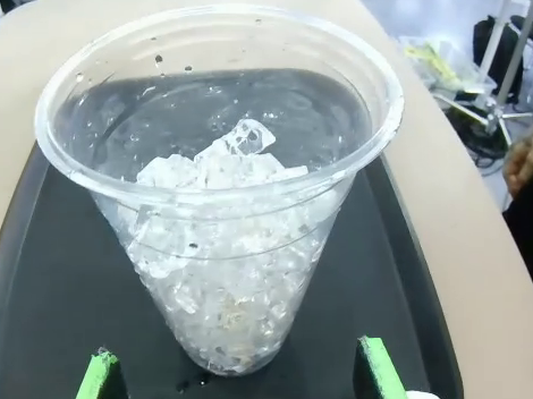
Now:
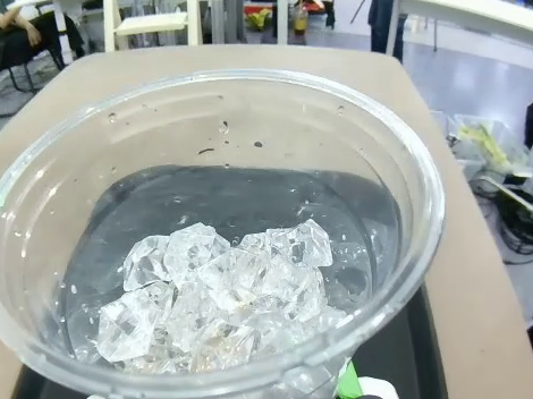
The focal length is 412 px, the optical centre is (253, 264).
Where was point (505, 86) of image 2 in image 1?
[449, 8]
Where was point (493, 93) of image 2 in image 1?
[438, 15]
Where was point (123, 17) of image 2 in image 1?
out of view
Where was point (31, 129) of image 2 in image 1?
out of view
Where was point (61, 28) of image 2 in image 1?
out of view
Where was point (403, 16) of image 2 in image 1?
out of view
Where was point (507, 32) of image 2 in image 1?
out of view
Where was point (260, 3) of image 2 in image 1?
out of view
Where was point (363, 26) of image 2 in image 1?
out of view
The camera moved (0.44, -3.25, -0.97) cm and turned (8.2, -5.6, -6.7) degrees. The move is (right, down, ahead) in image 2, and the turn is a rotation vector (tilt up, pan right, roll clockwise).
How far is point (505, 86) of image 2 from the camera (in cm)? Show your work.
Match in image 1: (449, 8)
Lens distortion: too large to triangulate
Depth ≈ 267.9 cm
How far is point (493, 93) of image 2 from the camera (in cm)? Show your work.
Match in image 1: (438, 15)
Lens distortion: too large to triangulate
Depth ≈ 252.8 cm
